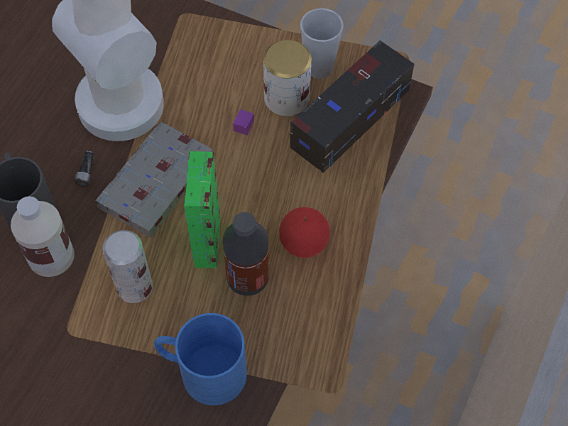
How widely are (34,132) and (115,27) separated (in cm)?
28.6

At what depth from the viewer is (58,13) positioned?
1374 mm

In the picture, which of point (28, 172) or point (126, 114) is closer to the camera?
point (28, 172)

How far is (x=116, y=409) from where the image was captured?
1.309 metres

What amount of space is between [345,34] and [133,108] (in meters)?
1.108

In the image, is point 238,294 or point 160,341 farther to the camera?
point 238,294

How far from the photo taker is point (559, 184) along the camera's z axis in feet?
7.474

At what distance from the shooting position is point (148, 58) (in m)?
1.407

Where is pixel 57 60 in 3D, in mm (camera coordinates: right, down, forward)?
(-379, -255, 1598)

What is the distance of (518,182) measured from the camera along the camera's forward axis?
2280mm

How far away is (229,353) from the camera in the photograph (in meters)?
1.343

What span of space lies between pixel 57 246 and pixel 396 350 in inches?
37.49

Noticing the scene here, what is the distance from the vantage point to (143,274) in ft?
4.346

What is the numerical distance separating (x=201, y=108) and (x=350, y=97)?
9.81 inches

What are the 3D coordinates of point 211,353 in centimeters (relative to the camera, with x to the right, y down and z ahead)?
(-10.3, 19.9, 134.3)

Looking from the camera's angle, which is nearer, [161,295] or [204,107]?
[161,295]

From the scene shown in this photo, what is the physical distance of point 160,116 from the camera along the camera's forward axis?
1538 millimetres
